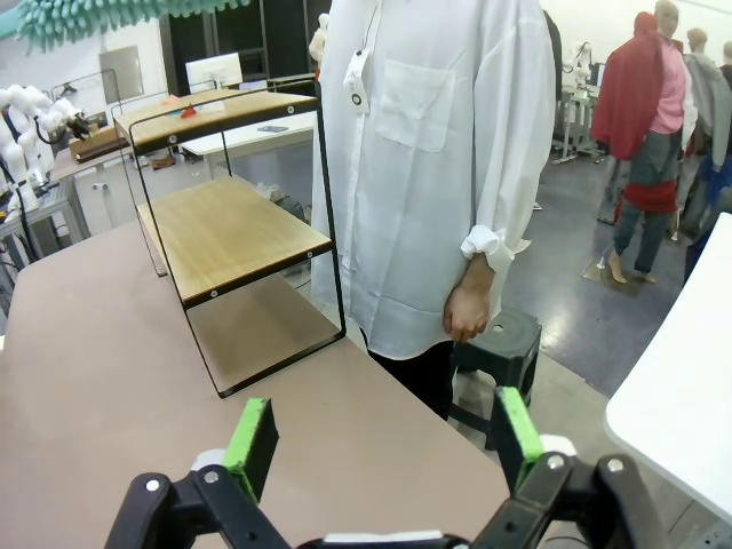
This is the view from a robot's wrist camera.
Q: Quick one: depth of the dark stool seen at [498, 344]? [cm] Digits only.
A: 122.9
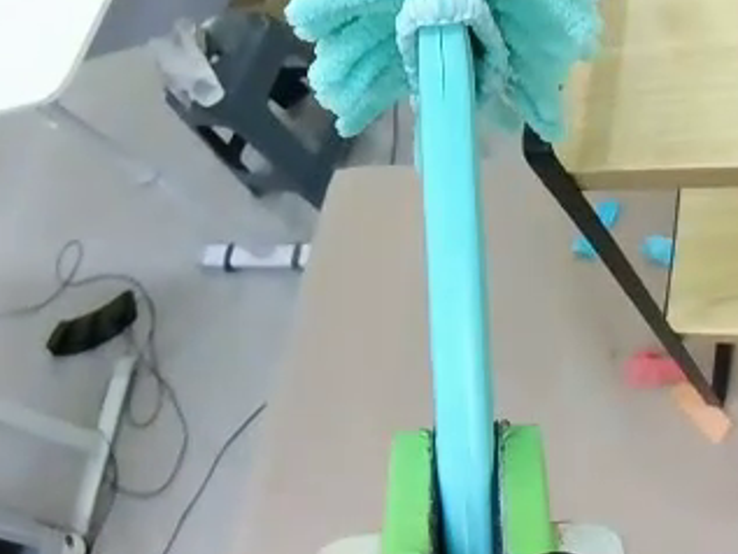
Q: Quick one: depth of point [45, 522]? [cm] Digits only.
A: 207.6
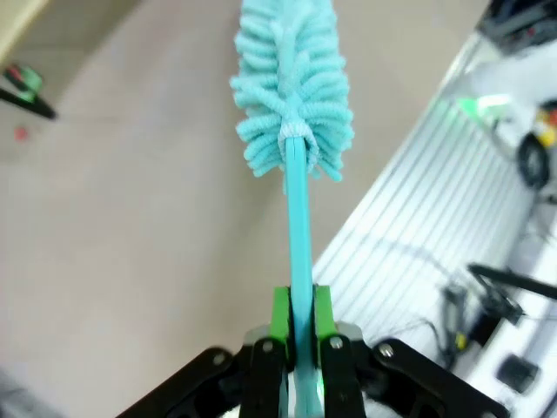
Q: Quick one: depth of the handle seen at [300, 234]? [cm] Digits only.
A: 13.6
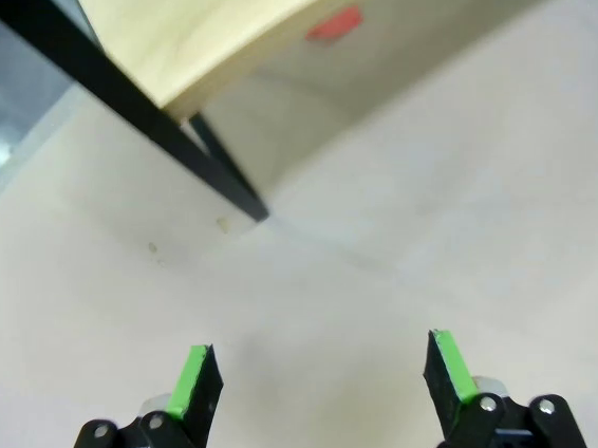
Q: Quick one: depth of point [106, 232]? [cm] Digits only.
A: 28.9
